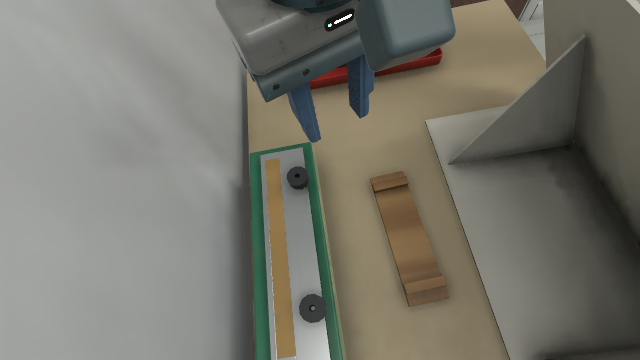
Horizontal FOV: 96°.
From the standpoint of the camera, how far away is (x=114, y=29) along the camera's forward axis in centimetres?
24.0

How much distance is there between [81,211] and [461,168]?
431mm

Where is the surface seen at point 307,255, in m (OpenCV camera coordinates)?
(-0.014, 0.085, 0.328)

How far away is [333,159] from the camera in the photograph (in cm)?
46.1

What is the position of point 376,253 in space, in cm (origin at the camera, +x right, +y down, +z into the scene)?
(7.6, 9.9, 39.0)

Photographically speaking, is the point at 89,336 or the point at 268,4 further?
the point at 89,336

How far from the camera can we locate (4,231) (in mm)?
137

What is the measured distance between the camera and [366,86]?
238 millimetres

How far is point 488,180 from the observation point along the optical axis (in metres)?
0.410

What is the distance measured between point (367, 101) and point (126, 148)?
7.93 inches

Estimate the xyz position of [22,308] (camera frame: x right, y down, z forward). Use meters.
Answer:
(-0.143, 0.062, 0.139)

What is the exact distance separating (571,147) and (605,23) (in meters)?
0.262

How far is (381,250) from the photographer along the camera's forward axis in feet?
1.281

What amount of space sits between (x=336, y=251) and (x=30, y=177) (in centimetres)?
31.7

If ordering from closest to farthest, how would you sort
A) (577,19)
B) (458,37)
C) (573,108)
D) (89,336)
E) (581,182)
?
1. (89,336)
2. (577,19)
3. (573,108)
4. (581,182)
5. (458,37)

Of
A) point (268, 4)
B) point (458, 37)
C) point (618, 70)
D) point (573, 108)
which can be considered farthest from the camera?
point (458, 37)

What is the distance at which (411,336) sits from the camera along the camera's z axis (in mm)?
343

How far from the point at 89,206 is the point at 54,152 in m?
0.038

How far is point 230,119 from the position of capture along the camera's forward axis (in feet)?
1.607

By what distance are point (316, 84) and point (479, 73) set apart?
0.280 m

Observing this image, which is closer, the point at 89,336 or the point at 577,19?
the point at 89,336

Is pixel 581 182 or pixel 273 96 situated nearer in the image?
pixel 273 96

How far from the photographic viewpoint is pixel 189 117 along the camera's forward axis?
0.344 metres
